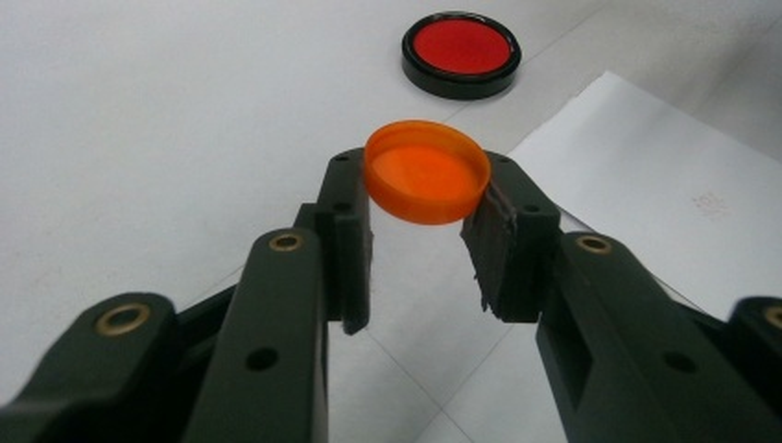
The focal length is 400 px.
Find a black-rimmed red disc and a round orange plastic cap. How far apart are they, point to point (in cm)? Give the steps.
Black-rimmed red disc: at (460, 48), depth ≈ 23.0 cm
Round orange plastic cap: at (426, 170), depth ≈ 8.5 cm
Gap across the image ≈ 9.5 cm
Depth gap = 23.0 - 8.5 = 14.5 cm
Distance = sqrt(gap across the image^2 + depth gap^2) = sqrt(9.5^2 + 14.5^2) = 17.3 cm
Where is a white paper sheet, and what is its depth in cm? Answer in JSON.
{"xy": [661, 181], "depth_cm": 19.3}
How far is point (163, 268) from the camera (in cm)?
16.1
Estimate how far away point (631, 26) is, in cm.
26.9
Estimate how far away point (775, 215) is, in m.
0.18
